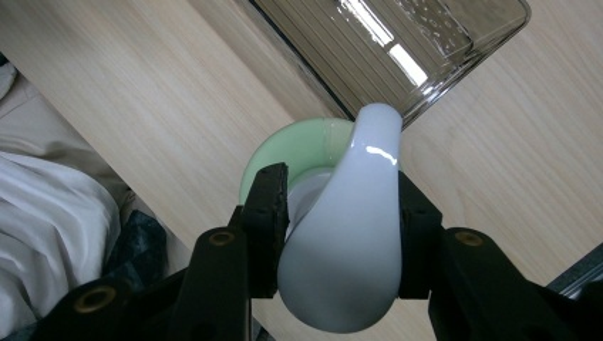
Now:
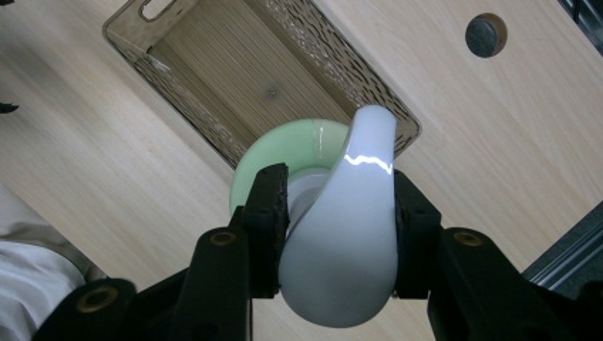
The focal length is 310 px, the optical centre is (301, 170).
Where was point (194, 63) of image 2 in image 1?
out of view
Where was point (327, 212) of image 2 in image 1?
moved
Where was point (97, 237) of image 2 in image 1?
[136, 159]
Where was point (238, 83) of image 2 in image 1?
out of view
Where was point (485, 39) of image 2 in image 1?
out of view
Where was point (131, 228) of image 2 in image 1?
[173, 149]
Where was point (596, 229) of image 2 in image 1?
out of view
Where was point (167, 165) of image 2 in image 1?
[215, 80]
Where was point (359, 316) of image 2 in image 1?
on the gripper
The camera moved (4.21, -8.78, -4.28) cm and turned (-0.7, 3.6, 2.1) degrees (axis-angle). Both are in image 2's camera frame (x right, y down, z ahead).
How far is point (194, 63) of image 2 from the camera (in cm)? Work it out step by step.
In image 1: out of view, so can't triangulate
Depth by eye ≈ 34.3 cm
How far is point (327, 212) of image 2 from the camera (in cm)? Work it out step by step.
In image 1: it moved, so can't triangulate
Depth by eye ≈ 8.3 cm
